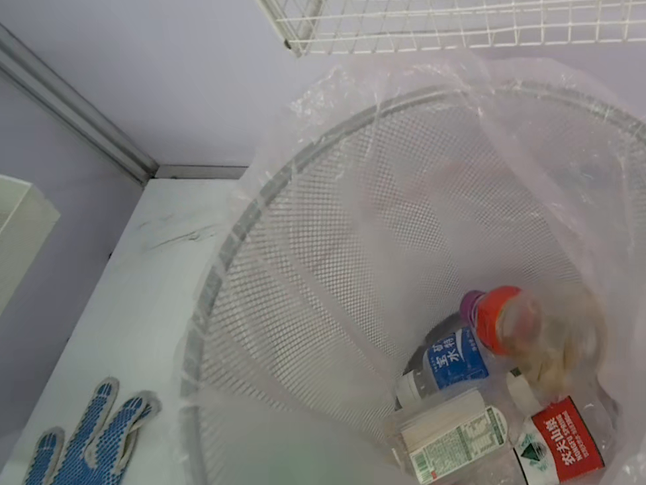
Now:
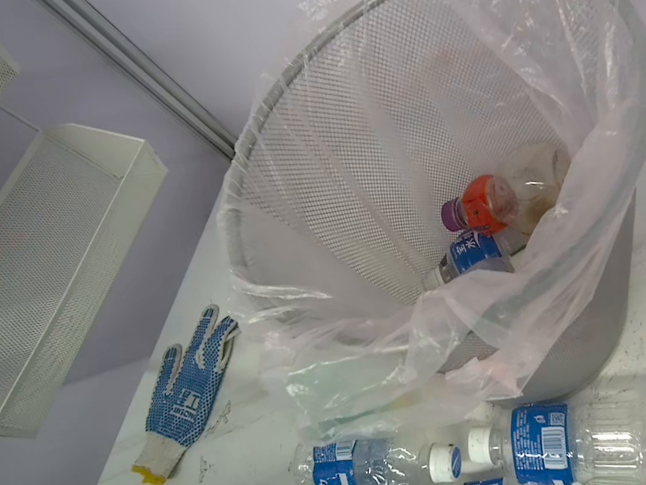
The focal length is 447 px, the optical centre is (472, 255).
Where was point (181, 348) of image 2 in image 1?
[63, 435]
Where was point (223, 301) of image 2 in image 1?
[127, 376]
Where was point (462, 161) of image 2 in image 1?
[453, 265]
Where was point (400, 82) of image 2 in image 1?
[401, 192]
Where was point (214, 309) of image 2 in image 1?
[114, 384]
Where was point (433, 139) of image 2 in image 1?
[426, 245]
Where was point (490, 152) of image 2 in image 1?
[486, 259]
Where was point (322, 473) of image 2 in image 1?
out of view
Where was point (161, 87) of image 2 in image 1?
[55, 96]
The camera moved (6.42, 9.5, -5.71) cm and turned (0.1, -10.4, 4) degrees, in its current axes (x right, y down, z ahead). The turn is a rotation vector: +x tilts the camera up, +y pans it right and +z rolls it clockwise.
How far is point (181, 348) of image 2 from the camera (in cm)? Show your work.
Same point in image 1: (63, 435)
Lens distortion: small, but non-square pixels can throw off triangulation
Estimated depth: about 63.3 cm
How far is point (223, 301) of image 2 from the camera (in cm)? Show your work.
Same point in image 1: (127, 376)
Lens distortion: small, but non-square pixels can throw off triangulation
Estimated depth: about 65.1 cm
